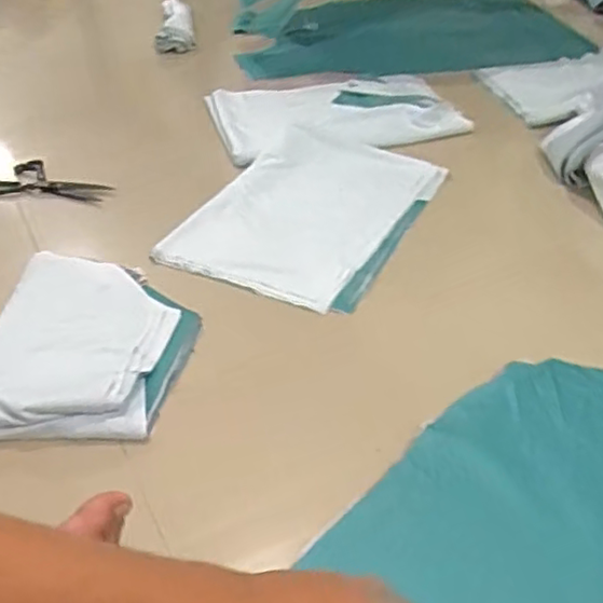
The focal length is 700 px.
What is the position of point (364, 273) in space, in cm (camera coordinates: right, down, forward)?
(7.8, -3.5, 87.3)

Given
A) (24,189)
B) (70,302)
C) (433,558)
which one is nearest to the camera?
(433,558)

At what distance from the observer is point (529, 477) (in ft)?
1.987

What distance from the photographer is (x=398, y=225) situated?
958 mm

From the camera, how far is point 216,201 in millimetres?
995

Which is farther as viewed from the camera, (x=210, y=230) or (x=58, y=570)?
(x=210, y=230)

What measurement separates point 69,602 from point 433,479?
368mm

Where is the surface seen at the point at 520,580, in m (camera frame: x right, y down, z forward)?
(0.170, 0.217, 0.546)

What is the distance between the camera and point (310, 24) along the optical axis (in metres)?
1.581

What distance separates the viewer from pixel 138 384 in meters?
0.706

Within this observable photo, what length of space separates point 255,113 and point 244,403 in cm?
68.5

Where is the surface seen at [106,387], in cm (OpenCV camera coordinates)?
(-19.3, 8.5, 68.9)

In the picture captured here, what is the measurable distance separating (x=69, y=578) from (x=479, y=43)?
4.995ft

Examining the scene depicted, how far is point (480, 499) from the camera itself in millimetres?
595

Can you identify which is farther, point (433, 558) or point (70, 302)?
point (70, 302)

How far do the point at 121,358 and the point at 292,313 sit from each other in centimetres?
20.4

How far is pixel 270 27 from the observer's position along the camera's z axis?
1497 millimetres

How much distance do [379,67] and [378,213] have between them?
2.373ft

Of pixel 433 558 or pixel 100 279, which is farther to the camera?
pixel 100 279

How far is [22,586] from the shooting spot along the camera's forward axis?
1.032 feet

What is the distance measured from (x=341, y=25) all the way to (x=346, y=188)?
0.712m

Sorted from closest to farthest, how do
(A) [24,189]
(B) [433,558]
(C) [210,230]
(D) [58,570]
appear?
(D) [58,570]
(B) [433,558]
(C) [210,230]
(A) [24,189]

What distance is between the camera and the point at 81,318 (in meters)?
0.792
